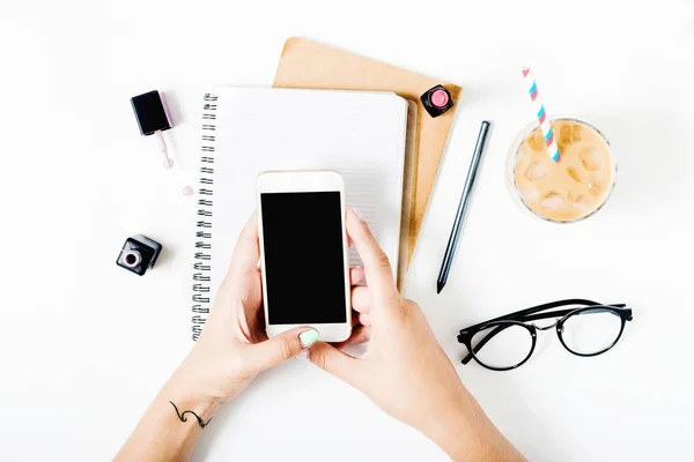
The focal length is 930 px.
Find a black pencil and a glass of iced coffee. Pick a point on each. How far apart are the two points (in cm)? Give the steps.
Black pencil: at (462, 208), depth ≈ 75.5 cm
Glass of iced coffee: at (562, 176), depth ≈ 72.2 cm
Difference across the image ≈ 7.8 cm
Depth difference = 75.5 - 72.2 = 3.3 cm
Total distance = √(difference across the image² + depth difference²) = √(7.8² + 3.3²) = 8.5 cm
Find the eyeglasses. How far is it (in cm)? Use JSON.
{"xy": [523, 334], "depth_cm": 76.7}
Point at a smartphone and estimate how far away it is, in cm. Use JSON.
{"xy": [304, 253], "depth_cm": 72.8}
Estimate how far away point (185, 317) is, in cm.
77.0
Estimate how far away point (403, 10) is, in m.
0.759
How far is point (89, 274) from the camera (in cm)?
77.1
